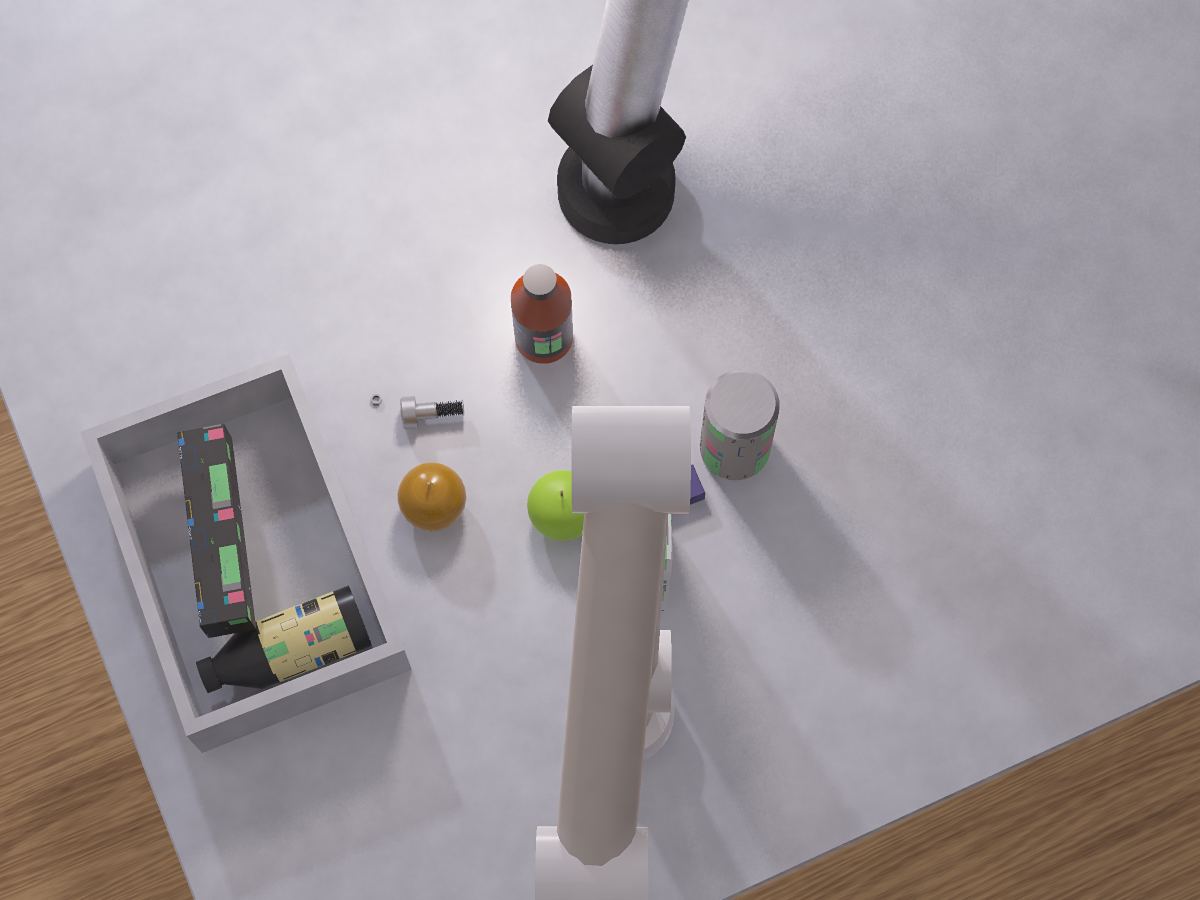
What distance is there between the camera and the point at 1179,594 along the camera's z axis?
194.6 cm

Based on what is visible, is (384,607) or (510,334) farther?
(510,334)

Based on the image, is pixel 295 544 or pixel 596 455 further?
pixel 295 544

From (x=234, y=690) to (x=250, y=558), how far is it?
0.12 metres

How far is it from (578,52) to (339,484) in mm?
530

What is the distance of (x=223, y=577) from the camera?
6.110 feet

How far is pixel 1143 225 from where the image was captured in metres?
2.07

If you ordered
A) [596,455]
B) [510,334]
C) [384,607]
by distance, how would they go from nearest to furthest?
[596,455], [384,607], [510,334]

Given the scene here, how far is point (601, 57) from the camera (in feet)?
6.02

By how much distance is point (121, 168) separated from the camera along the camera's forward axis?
2.09 metres

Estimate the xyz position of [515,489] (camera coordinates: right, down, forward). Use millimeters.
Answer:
(-79, 37, 1981)

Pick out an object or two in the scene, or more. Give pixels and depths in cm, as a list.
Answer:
- bottle (288,643): 187.2 cm

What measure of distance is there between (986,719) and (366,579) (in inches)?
22.34

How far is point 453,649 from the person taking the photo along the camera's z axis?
6.336 ft

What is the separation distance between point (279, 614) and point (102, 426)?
0.24 m

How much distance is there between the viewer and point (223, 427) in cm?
191.6

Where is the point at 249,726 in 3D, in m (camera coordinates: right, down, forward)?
(-0.310, 0.244, 1.882)

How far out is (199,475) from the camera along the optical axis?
190.0 cm
